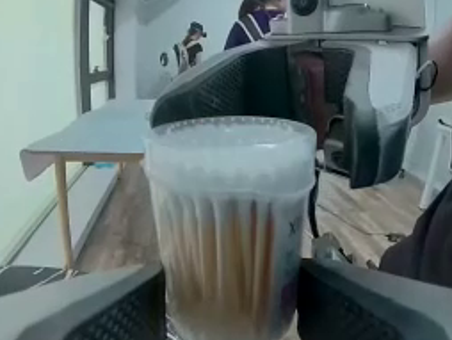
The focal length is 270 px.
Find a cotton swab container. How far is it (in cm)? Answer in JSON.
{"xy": [228, 182], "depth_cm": 8.0}
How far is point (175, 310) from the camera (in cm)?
10.0
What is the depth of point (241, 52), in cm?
15.9
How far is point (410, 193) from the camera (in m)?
2.359
